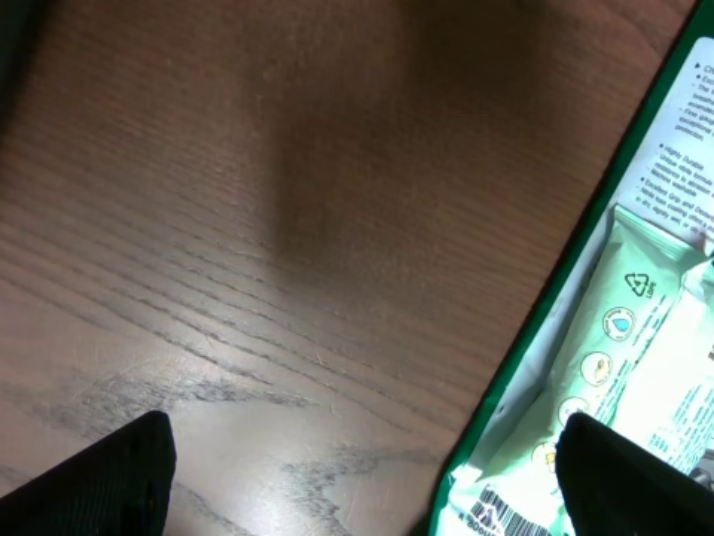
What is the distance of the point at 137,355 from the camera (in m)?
0.195

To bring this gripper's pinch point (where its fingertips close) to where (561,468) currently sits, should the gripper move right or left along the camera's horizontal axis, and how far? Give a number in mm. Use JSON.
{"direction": "right", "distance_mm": 40}

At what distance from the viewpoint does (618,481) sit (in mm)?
74

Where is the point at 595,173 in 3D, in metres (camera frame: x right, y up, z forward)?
(0.101, 0.040, 0.204)

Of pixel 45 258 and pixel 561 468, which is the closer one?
pixel 561 468

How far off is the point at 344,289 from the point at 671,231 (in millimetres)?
137

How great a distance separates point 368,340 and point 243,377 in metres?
0.054

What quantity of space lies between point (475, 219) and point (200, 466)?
156 mm

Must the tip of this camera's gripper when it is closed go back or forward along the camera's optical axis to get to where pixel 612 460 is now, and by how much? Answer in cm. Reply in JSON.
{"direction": "back", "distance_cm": 2.0}

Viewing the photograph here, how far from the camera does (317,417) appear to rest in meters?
0.206

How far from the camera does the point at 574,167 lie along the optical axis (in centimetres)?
20.2

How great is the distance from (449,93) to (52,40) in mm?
151

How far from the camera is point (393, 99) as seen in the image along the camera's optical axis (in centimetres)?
19.2

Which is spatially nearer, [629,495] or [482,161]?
[629,495]

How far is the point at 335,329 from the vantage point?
0.662 feet

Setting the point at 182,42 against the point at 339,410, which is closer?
the point at 182,42

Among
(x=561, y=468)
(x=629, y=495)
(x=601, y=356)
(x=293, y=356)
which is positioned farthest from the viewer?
(x=293, y=356)

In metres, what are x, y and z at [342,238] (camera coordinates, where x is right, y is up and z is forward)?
(-0.006, 0.012, 0.197)

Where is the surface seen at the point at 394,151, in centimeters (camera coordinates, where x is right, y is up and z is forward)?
(1.5, 4.7, 19.5)

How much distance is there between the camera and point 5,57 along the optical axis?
0.549 feet

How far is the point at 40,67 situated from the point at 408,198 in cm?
14.7

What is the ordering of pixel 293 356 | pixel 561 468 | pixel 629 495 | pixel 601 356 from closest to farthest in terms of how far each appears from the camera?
1. pixel 629 495
2. pixel 561 468
3. pixel 601 356
4. pixel 293 356

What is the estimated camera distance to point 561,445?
0.310 ft

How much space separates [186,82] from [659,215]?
0.196 metres

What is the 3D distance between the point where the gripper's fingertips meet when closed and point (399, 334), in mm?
111

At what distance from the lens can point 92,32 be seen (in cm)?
17.9

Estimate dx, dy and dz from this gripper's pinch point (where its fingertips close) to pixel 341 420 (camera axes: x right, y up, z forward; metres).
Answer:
(-0.007, -0.031, 0.112)
